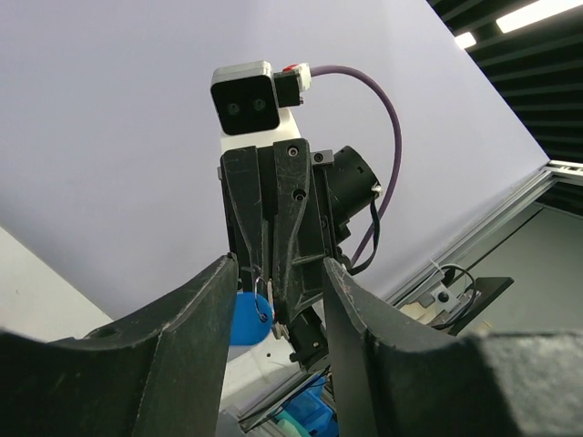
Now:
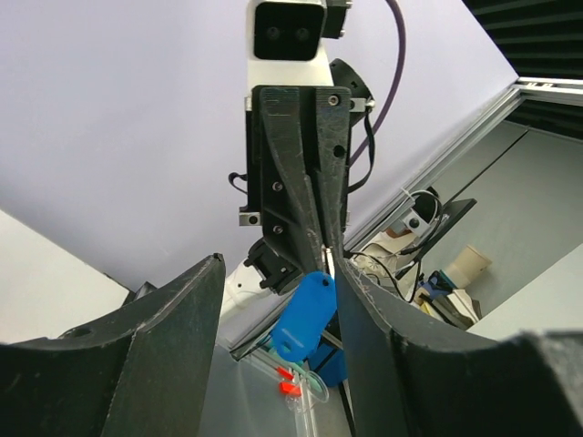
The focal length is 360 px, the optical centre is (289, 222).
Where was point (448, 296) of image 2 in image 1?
hidden
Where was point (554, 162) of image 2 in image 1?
[570, 242]
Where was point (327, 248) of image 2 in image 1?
moved
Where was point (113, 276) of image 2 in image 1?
hidden
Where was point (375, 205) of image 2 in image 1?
[403, 275]
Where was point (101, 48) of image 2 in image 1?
[151, 107]
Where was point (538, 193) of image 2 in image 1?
[556, 272]
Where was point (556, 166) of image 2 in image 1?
[572, 245]
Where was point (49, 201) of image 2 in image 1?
[77, 246]
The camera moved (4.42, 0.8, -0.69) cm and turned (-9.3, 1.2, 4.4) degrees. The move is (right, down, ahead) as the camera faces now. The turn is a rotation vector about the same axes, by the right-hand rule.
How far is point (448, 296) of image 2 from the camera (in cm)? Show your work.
Match in image 1: hidden, so can't triangulate
Estimated depth ≈ 274.1 cm
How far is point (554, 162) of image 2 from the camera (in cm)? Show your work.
Match in image 1: (570, 242)
Lens distortion: small
With the camera's turn undone = (570, 242) rotated by (9.3, -1.2, -4.4) degrees = (559, 162)
Disparity in x = 559 − 554 = 5 px, too small to triangulate
Estimated depth ≈ 311.6 cm
